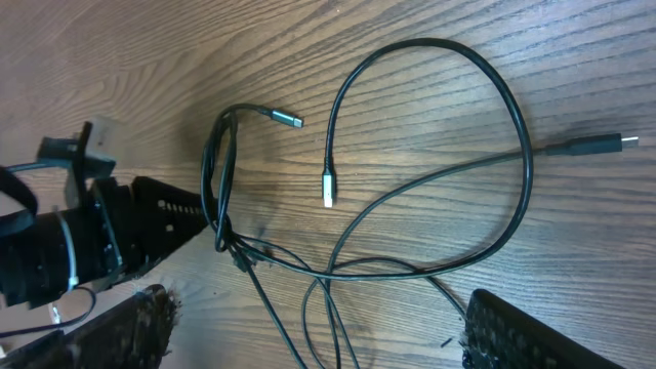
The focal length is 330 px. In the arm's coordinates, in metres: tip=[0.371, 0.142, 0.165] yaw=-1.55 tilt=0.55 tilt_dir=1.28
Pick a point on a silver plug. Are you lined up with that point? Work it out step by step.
Silver plug: pixel (327, 190)
Going straight down, the gripper lands at: (447, 176)
Error right in the picture ≈ -0.098 m
Error up in the picture ≈ -0.025 m
Picture right, in the arm's axes = (cos(yaw), sin(yaw)) = (cos(-1.55), sin(-1.55)) = (0.021, -1.000)
Picture up, in the arm's axes = (-sin(yaw), cos(yaw)) = (1.000, 0.021)
Move = error right × picture right + error up × picture up = -0.098 × (0.021, -1.000) + (-0.025) × (1.000, 0.021) = (-0.027, 0.097) m
New position = tip + move = (0.371, 0.142) + (-0.027, 0.097) = (0.344, 0.239) m
Length of the move = √((-0.027)² + 0.097²) = 0.101 m
Lined up (within 0.02 m)? 0.101 ≥ 0.02, so no
